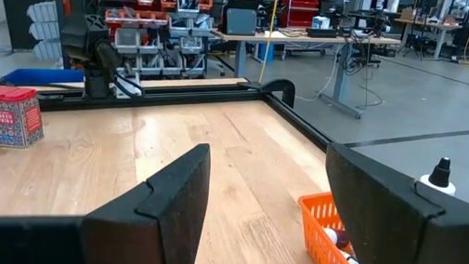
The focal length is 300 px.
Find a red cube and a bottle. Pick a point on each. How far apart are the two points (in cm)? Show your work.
Red cube: pixel (8, 103), depth: about 42.6 cm
Bottle: pixel (439, 176), depth: about 25.9 cm
Difference in the image plane: about 50.8 cm
Depth difference = 42.6 - 25.9 = 16.7 cm
Total distance = sqrt(difference in the image plane^2 + depth difference^2) = sqrt(50.8^2 + 16.7^2) = 53.5 cm
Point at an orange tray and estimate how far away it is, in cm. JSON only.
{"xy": [318, 208], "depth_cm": 30.4}
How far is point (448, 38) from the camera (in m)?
5.451
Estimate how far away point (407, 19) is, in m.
5.363
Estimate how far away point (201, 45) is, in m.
2.275
